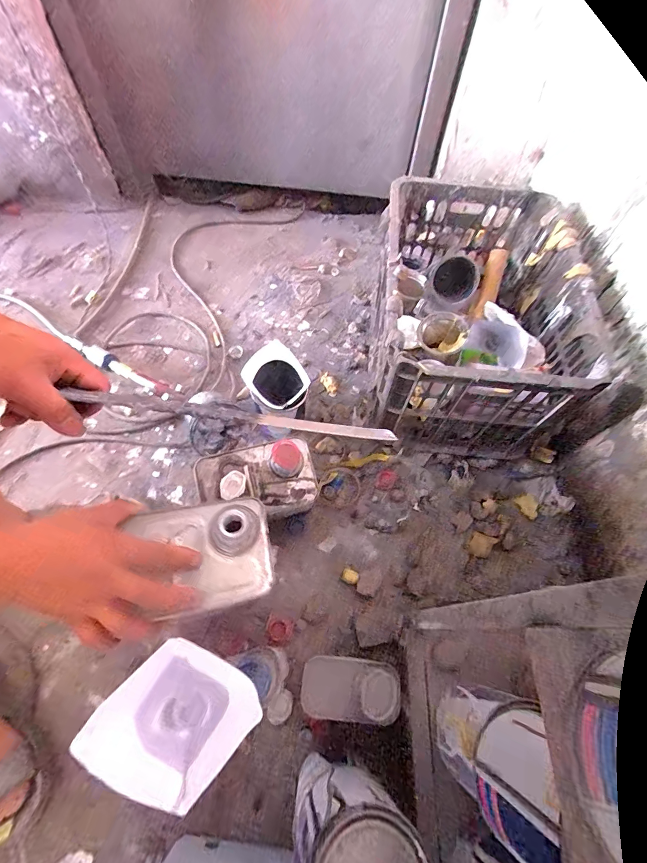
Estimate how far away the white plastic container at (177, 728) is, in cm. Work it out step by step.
Opposite edges: (221, 659), (116, 793)
Actual size: about 15.5 cm
Size in the image = sqrt((221 - 116)^2 + (793 - 659)^2) = 170 px
Focal length: about 370 px
Distance = focal length * actual size / size in the image = 370 * 15.5 / 170 = 33.7 cm
